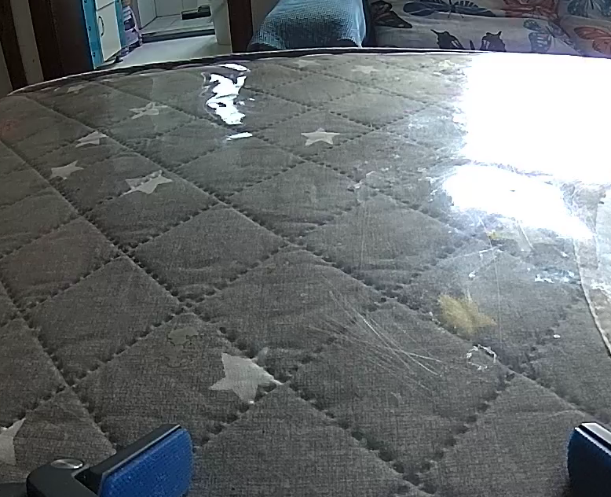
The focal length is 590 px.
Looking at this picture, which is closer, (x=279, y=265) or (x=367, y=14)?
(x=279, y=265)

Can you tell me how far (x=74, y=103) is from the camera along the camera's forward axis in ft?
1.558

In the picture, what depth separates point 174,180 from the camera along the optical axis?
1.087ft

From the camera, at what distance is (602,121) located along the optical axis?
366 mm

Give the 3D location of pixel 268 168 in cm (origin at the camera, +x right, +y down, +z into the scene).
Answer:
(-2.1, -4.5, 33.1)

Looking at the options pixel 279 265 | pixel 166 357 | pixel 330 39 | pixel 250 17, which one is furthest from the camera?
pixel 250 17

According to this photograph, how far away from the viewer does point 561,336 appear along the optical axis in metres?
0.201

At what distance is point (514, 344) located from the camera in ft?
0.656

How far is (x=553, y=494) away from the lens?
5.79 inches

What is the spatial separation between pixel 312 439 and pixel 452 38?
1.601 metres

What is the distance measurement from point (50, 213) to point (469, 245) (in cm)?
22.8

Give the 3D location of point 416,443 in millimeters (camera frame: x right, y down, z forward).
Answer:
(33, 59, 169)

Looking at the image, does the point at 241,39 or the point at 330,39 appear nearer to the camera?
the point at 330,39

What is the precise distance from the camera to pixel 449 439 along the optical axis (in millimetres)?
169

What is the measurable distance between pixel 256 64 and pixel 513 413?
1.360ft

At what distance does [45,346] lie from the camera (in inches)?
8.74

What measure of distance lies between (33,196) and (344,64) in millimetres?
282
